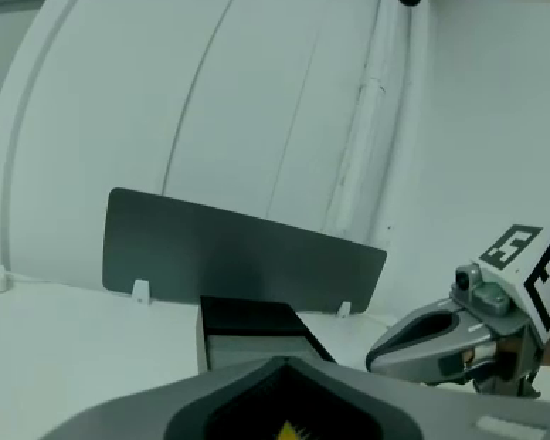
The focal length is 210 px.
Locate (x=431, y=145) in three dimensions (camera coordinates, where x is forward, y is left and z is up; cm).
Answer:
(88.9, -75.1, 38.5)

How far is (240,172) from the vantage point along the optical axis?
2.019ft

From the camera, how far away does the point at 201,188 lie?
0.585 meters

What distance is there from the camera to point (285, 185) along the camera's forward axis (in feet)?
2.186

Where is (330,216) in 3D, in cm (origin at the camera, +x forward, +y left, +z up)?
(68.9, -18.3, 1.4)

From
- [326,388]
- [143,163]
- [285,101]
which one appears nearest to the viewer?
[326,388]

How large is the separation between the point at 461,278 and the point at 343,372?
169 millimetres

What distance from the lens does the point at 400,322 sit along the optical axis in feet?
0.623

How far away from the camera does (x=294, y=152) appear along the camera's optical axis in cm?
66.2

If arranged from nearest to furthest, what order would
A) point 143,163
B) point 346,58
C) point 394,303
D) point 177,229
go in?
1. point 177,229
2. point 143,163
3. point 346,58
4. point 394,303

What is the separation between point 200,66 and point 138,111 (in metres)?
0.211

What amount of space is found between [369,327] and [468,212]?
2.021ft

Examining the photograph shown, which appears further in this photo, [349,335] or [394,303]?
[394,303]

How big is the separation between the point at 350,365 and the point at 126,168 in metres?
0.734

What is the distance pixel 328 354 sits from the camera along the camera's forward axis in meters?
0.312

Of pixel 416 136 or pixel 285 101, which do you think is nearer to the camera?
pixel 285 101

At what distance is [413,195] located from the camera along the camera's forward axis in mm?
877

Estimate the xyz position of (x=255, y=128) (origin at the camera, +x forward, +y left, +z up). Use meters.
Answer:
(0.615, 0.056, 0.269)

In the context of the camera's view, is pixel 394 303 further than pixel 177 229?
Yes

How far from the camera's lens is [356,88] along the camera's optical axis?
70.9cm

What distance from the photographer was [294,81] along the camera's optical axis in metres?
0.633

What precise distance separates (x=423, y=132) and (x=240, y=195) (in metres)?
0.906

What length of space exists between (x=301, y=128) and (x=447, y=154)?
714 millimetres
